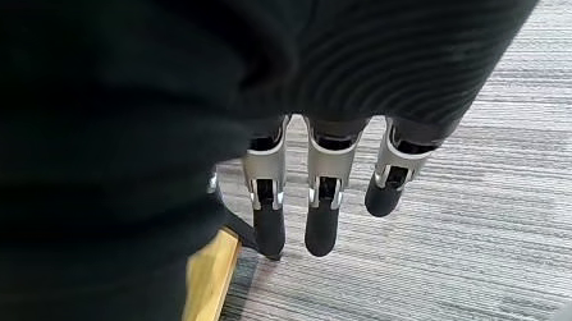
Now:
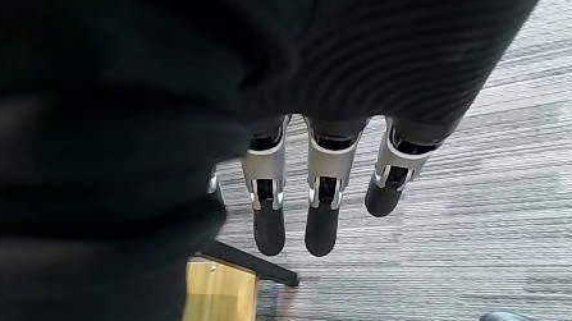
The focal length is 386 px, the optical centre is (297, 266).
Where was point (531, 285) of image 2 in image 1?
[506, 305]
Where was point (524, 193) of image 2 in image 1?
[518, 214]
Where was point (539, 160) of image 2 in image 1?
[539, 185]
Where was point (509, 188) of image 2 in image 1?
[506, 206]
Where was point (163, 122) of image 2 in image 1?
on the gripper
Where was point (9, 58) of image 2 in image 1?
on the gripper
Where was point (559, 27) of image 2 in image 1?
out of view
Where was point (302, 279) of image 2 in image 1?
[284, 256]
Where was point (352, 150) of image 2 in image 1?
on the gripper
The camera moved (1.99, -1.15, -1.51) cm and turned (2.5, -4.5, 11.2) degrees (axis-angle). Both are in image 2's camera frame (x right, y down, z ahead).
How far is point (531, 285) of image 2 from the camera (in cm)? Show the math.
Match in image 1: (506, 305)
Lens distortion: small
Corrected for the turn = (506, 305) rotated by (-2.5, 4.5, -11.2) degrees = (553, 278)
Parallax in x = 553 - 531 = 22 px
Pixels from centre = 553 - 297 = 256 px
Depth = (focal length * move right - pixels from centre * move ahead) / parallax = (386 * 1.99 - 256 * (-1.51)) / 22 = (768.14 - (-386.56)) / 22 = 1154.7 / 22 = 52.5 cm
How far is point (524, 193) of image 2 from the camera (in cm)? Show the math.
Match in image 1: (518, 214)
Lens distortion: small
Corrected for the turn = (518, 214) rotated by (-2.5, 4.5, -11.2) degrees = (545, 182)
Parallax in x = 545 - 524 = 21 px
Pixels from centre = 545 - 297 = 248 px
Depth = (focal length * move right - pixels from centre * move ahead) / parallax = (386 * 1.99 - 248 * (-1.51)) / 21 = (768.14 - (-374.48)) / 21 = 1142.62 / 21 = 54.4 cm
